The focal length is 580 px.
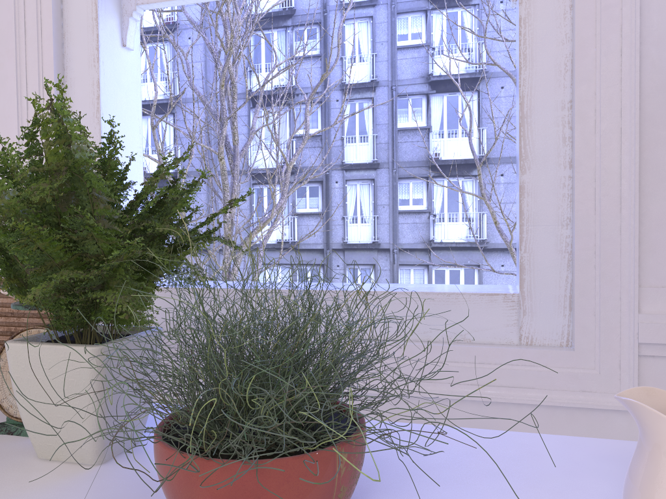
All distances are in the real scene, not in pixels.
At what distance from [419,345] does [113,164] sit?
0.73 m

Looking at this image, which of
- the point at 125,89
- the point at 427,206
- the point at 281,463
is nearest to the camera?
the point at 281,463

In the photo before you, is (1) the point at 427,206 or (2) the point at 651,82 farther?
(1) the point at 427,206

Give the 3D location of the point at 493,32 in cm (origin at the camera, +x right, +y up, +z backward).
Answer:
(122, 164, -435)

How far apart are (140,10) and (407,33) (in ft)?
10.9

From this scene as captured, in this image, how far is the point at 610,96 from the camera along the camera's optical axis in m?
1.11

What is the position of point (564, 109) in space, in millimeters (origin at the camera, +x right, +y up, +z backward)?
(472, 285, -1174)

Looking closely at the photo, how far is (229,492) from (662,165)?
99cm

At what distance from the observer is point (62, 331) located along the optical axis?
904mm

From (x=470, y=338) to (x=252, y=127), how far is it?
262 centimetres

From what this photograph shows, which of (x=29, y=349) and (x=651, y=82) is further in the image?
(x=651, y=82)

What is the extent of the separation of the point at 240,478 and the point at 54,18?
1382 millimetres

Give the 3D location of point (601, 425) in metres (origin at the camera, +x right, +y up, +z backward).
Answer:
(0.53, -0.35, -1.14)

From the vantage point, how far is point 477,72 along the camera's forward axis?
4.40m

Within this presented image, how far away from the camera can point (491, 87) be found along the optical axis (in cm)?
437

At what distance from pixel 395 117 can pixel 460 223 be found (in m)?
0.98

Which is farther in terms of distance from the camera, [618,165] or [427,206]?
[427,206]

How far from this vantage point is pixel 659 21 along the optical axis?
1.09 m

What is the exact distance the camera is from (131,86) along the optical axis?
160 centimetres

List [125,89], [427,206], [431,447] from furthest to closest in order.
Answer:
[427,206] → [125,89] → [431,447]

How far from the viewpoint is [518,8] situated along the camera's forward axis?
1.23 metres

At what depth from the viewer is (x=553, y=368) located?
1.16 metres

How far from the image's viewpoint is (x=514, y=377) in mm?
1180
